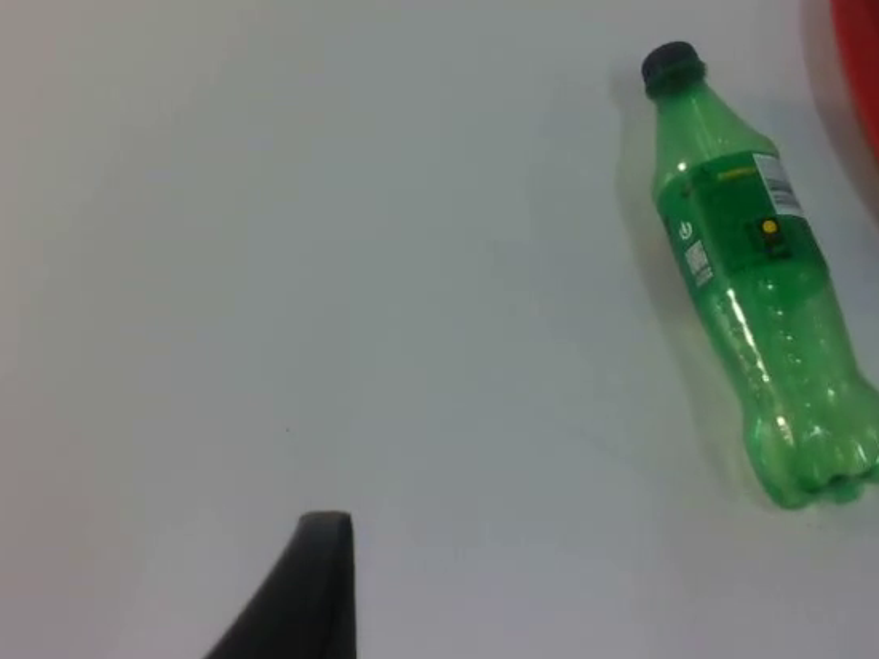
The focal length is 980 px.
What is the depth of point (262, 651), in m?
0.08
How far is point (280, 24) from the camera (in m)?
0.55
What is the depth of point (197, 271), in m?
0.47
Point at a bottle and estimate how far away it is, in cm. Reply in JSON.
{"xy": [747, 251], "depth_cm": 43.2}
